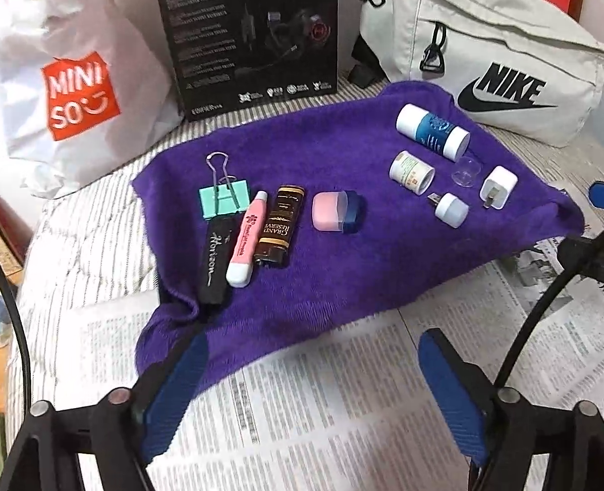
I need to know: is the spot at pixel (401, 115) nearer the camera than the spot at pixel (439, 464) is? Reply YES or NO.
NO
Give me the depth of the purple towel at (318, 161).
298 millimetres
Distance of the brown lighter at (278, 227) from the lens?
236 millimetres
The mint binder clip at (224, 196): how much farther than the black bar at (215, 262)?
34 millimetres
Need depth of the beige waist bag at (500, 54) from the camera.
263 millimetres
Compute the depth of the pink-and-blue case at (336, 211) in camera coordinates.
232 millimetres
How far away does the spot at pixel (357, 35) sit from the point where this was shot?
405 millimetres
